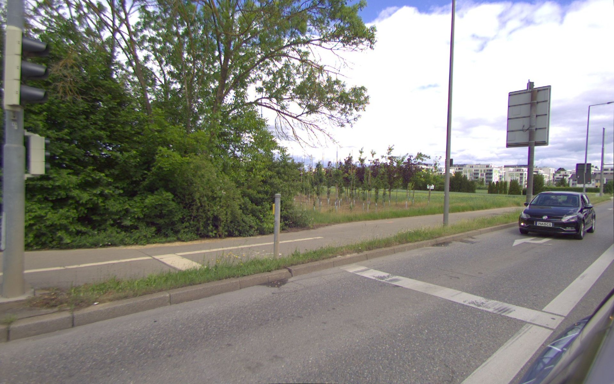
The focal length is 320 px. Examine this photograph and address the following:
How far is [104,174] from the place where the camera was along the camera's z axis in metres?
8.00

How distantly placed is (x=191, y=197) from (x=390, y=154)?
25.3m

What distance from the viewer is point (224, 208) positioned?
959 centimetres

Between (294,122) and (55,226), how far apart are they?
11.6 metres

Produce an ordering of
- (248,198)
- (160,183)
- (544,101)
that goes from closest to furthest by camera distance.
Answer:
(160,183)
(248,198)
(544,101)

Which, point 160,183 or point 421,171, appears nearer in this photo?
point 160,183

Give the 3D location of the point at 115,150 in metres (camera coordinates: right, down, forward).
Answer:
(-5.41, -1.06, 9.16)

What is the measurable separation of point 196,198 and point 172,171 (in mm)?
1083

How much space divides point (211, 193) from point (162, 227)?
70.0 inches

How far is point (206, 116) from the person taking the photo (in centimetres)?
1095

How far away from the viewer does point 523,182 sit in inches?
2706

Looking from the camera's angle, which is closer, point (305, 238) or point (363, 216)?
point (305, 238)

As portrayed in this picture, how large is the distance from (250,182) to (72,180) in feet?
16.8

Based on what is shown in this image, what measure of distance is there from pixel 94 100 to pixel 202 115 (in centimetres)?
428

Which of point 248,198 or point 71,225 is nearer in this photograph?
point 71,225

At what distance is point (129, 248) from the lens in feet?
26.2

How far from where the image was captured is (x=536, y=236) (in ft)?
32.7

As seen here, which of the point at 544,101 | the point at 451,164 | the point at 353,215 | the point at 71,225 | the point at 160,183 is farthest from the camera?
the point at 544,101

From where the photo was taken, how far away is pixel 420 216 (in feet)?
67.9

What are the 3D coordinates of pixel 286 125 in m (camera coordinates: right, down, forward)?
(-0.94, -3.38, 17.80)

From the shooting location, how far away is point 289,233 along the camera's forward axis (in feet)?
37.8

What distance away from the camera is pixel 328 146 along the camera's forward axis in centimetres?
1507

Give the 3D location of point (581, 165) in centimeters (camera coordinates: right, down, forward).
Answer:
(2997, -239, 3412)
